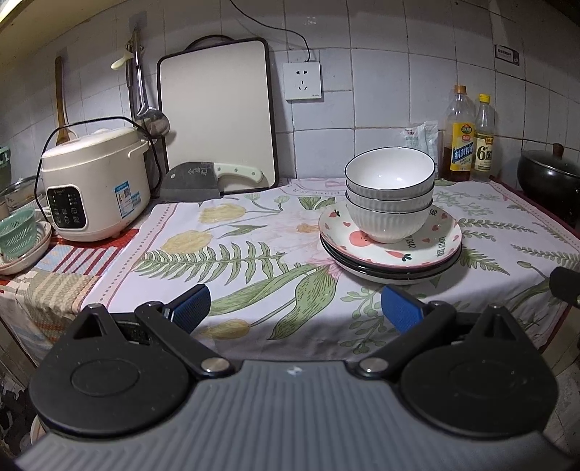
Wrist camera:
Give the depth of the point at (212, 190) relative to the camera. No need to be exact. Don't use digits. Twenty-three inches
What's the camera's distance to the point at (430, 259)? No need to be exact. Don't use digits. Twelve inches
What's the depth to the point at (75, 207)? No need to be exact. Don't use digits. Sixteen inches
